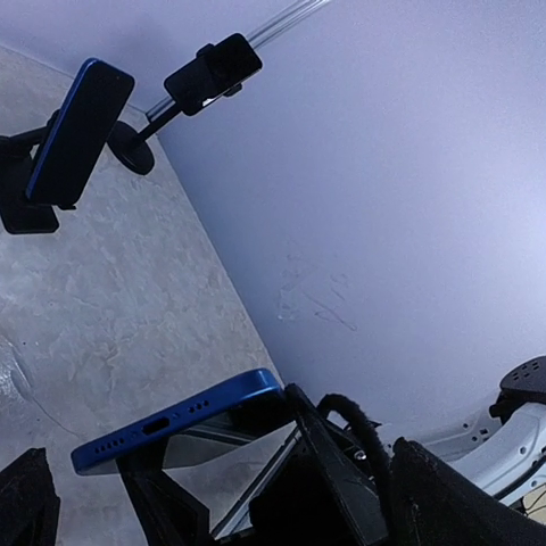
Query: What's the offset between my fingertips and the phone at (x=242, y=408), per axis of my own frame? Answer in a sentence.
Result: 0.3 inches to the right, 0.0 inches up and 0.9 inches forward to get there.
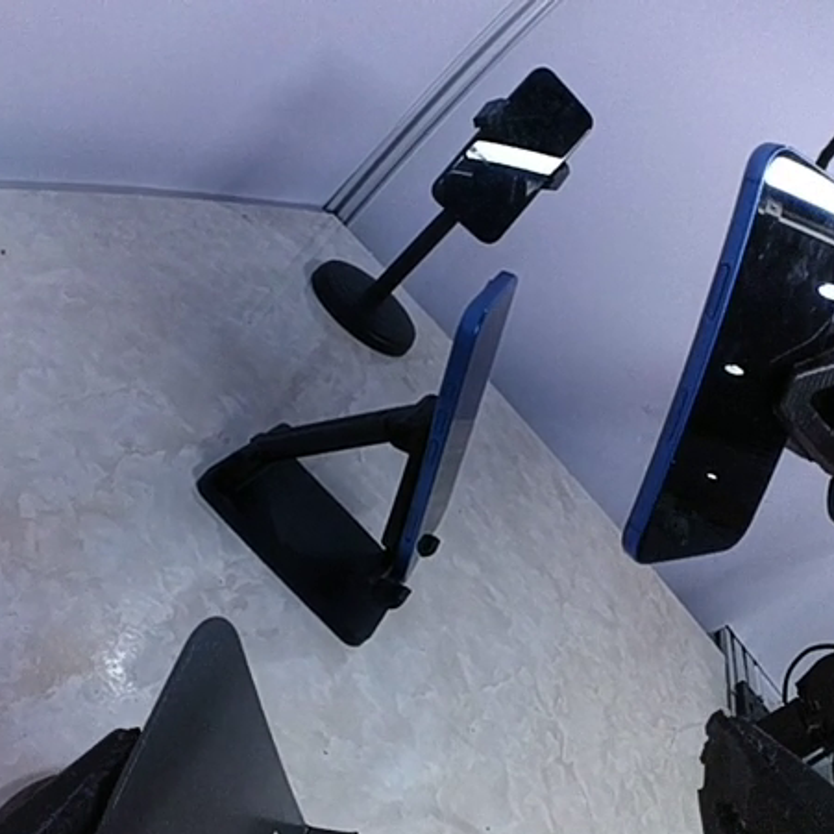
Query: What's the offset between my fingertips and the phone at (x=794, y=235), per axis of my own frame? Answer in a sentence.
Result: 4.5 inches to the right, 2.7 inches up and 4.7 inches forward to get there.
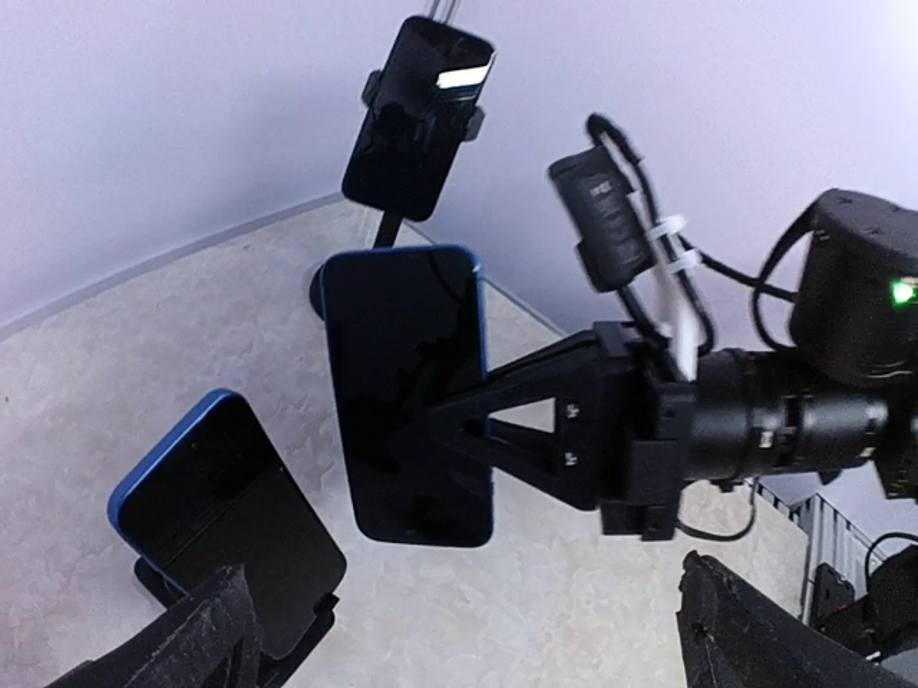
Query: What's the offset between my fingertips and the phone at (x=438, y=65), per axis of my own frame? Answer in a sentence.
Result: 0.6 inches to the left, 4.8 inches up and 12.1 inches forward to get there.
